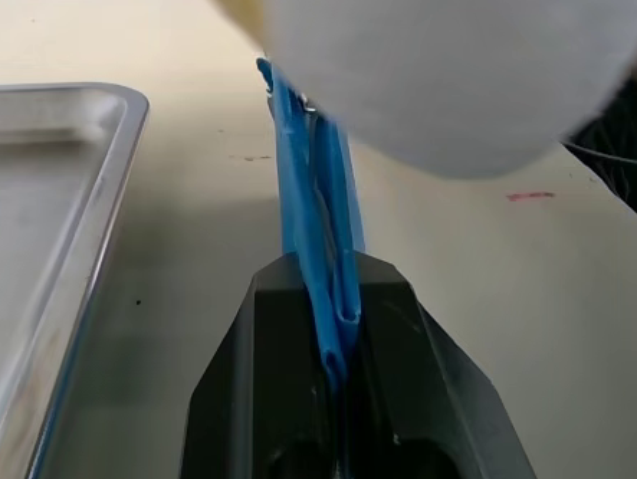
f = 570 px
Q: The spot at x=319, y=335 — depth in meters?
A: ~0.069 m
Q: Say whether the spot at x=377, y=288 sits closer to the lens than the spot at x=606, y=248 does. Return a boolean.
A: true
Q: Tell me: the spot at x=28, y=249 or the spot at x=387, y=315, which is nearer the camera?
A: the spot at x=387, y=315
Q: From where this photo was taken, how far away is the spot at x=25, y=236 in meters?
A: ~0.212 m
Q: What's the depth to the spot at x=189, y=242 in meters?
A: ~0.209 m
